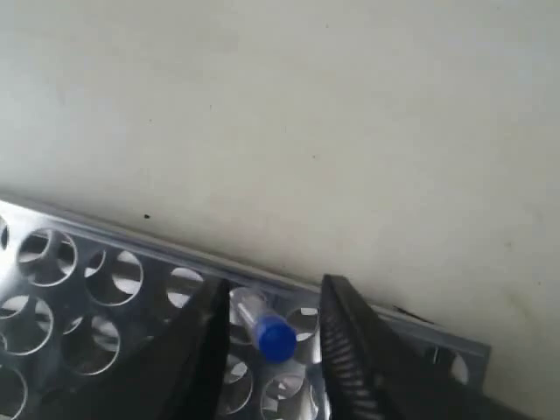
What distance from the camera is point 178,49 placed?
26.2 centimetres

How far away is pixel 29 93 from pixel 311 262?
7.49 inches

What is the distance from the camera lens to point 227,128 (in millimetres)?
259

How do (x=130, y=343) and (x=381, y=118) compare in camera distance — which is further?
(x=381, y=118)

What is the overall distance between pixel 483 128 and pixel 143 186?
8.32 inches

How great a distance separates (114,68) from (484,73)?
229 millimetres

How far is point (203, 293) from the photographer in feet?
0.337

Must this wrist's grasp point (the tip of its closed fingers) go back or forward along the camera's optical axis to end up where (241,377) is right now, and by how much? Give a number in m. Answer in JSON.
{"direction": "forward", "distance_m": 0.046}

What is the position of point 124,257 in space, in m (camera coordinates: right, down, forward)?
(-0.059, 0.026, 0.167)

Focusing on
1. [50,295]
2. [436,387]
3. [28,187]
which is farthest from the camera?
[28,187]

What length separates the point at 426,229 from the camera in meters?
0.261

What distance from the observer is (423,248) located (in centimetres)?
26.0

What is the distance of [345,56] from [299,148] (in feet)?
0.216

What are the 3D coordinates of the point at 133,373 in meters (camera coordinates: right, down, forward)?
(-0.024, 0.030, 0.071)

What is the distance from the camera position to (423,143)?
268 mm

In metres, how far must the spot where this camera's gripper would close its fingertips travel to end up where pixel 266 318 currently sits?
0.021

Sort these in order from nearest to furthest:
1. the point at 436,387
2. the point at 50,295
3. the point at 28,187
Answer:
the point at 436,387 → the point at 50,295 → the point at 28,187

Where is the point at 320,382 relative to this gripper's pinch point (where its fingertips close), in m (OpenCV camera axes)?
(0.017, 0.042, 0.047)

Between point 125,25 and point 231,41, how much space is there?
0.064 m

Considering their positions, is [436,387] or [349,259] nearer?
[436,387]

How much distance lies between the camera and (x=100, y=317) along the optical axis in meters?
0.164

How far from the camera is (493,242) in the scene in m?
0.263

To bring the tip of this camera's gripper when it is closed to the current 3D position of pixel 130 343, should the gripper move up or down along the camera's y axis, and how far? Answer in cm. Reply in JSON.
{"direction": "down", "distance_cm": 2.5}

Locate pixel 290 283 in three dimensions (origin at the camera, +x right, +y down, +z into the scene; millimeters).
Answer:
(5, 36, 171)

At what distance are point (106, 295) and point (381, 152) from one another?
6.88 inches

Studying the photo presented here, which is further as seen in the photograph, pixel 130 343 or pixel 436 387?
pixel 130 343

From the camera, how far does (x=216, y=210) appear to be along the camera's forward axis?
25.3 centimetres
